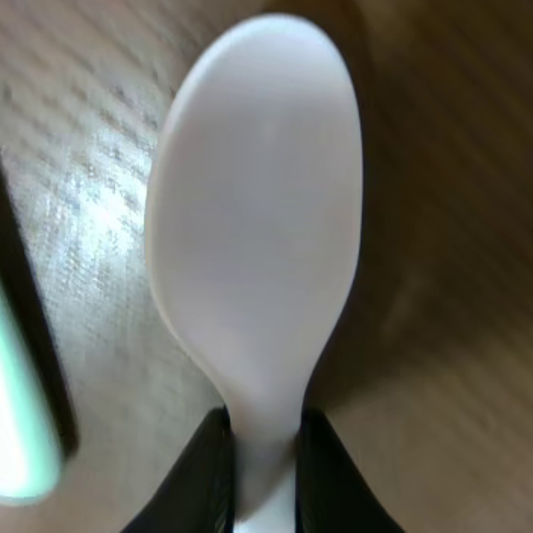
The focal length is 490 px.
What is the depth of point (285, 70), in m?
0.068
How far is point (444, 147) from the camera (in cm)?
7.9
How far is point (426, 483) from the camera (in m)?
0.113
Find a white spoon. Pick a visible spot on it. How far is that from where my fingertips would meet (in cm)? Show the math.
Where the fingertips would meet: at (252, 435), depth ≈ 9.5 cm
White spoon: at (256, 179), depth ≈ 7.3 cm
Forward = object depth - fingertip depth = 7.3 - 9.5 = -2.2 cm
Right of the fingertips ≈ 0.1 cm
Down from the fingertips ≈ -4.6 cm
Total distance = √(forward² + right² + down²) = √((-2.2)² + 0.1² + (-4.6)²) = 5.1 cm
